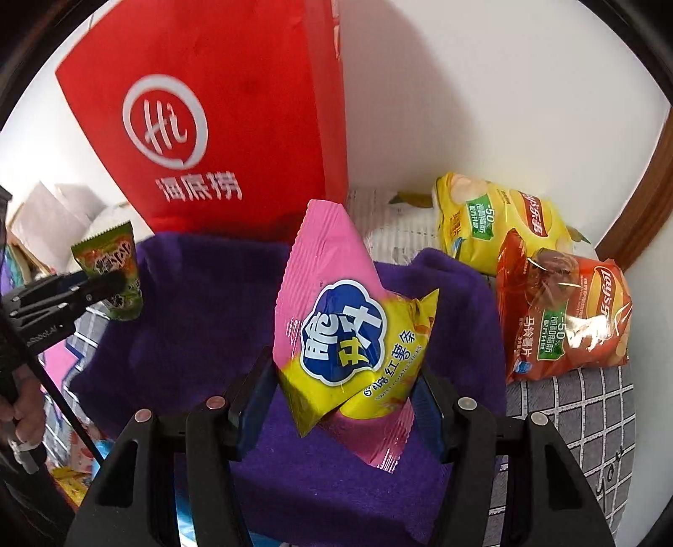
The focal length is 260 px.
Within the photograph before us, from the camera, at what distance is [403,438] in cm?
11.4

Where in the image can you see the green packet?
(112, 265)

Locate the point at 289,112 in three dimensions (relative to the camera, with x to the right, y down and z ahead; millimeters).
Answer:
(-31, -102, 125)

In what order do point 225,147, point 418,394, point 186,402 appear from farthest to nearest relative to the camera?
point 186,402, point 225,147, point 418,394

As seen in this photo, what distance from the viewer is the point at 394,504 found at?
0.414 ft

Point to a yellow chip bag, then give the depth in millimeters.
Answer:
(497, 223), 196 millimeters

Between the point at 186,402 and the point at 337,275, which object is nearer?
the point at 337,275

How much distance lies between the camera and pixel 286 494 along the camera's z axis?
0.443ft

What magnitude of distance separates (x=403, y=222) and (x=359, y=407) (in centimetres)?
22.6

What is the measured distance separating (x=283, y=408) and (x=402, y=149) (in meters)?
0.279

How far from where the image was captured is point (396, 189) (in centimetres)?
29.9

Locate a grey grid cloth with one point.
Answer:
(580, 420)

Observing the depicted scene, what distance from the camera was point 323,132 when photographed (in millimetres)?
148

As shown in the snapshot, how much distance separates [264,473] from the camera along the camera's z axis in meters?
0.144

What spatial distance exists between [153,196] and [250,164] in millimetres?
129

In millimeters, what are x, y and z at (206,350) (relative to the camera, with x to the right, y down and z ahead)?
(-116, 54, 195)

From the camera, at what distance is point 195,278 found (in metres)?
0.230

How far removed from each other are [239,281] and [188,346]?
0.253 ft

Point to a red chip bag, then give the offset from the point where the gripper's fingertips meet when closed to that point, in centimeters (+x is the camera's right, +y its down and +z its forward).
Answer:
(564, 302), offset (17.2, -2.4, 1.6)

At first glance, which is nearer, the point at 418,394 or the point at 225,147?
the point at 418,394

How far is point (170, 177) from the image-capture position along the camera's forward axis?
6.76 inches
